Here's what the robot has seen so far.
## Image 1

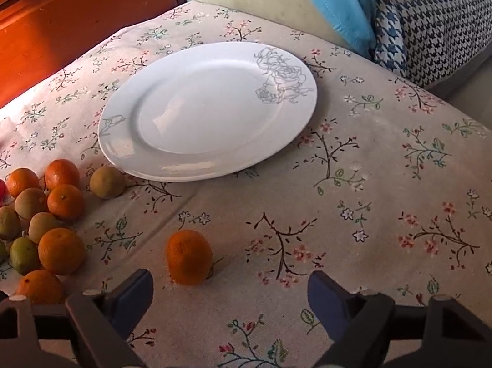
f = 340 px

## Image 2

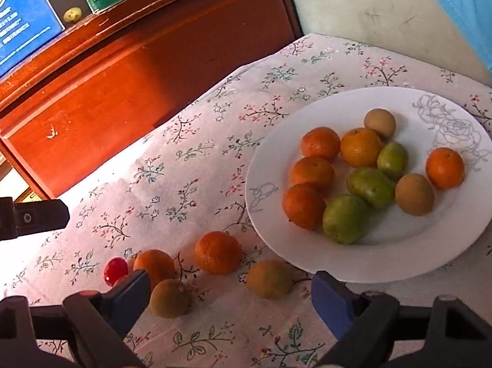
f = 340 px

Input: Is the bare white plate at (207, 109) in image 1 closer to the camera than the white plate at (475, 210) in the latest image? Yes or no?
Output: no
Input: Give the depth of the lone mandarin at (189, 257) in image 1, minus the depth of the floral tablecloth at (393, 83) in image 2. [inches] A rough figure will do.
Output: -5
